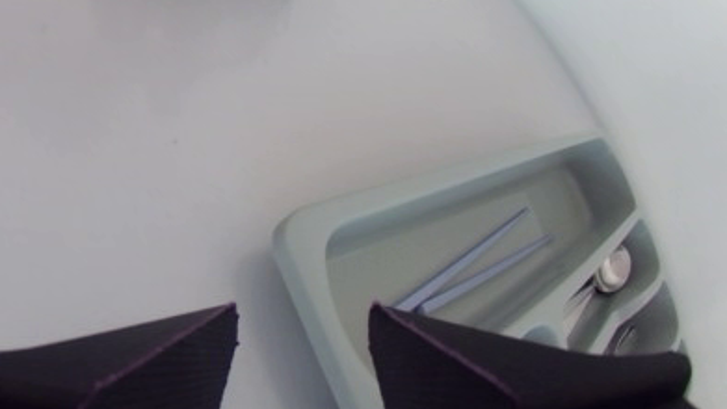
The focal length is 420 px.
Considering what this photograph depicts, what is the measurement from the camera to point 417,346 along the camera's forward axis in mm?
92

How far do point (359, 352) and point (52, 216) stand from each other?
143mm

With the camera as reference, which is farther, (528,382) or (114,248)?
(114,248)

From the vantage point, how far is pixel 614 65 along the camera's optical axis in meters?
0.543

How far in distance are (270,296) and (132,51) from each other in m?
0.141

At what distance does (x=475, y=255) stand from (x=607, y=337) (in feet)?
0.479

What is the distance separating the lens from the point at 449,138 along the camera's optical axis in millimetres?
297

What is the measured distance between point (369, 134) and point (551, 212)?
0.623 ft

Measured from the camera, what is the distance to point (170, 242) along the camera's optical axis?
15.7 cm

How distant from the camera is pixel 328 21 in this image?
0.282 meters

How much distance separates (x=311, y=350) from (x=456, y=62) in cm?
29.0

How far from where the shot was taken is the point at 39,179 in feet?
0.435

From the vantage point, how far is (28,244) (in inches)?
4.77

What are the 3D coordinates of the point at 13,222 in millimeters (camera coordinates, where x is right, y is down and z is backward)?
(-131, 7, -120)

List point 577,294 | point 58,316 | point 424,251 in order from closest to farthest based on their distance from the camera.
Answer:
point 58,316 → point 424,251 → point 577,294

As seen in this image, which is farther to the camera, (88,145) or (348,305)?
(348,305)

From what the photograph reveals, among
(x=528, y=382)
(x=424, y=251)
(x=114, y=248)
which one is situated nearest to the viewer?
(x=528, y=382)

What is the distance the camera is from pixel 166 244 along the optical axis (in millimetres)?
156

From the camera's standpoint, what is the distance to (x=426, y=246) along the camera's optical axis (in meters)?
0.235

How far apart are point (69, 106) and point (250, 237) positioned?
10.3 cm

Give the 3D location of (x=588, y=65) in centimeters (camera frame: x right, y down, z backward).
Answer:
(36.0, -21.3, -57.5)

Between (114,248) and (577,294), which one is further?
(577,294)

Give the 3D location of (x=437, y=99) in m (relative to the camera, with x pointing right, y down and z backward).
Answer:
(0.058, -0.080, -0.314)
